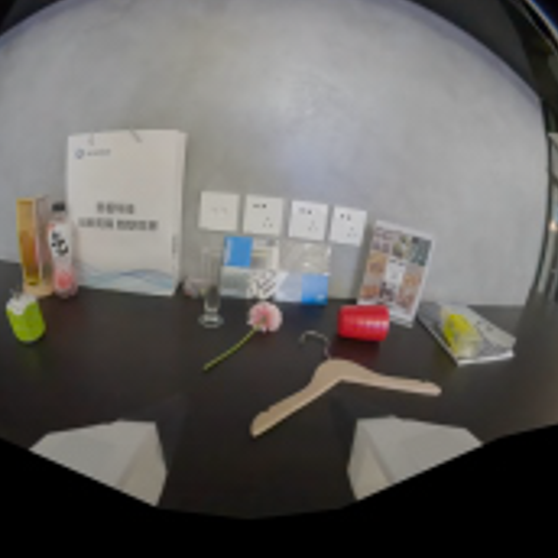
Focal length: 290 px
Distance of point <34, 342> from the lens? (in m) Use a full sentence.
Relative to the camera, point <34, 342> sits at a depth of 0.333 m.
Where in the image can you see a white bag?
<128, 209>
Give me the range from the camera to the red cup. (in m) Use a full sentence.
From where the picture was taken, the red cup is about 0.499 m away.
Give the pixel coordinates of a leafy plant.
I'd need a view that shows the leafy plant, and this one doesn't.
is there a pink flower here
yes
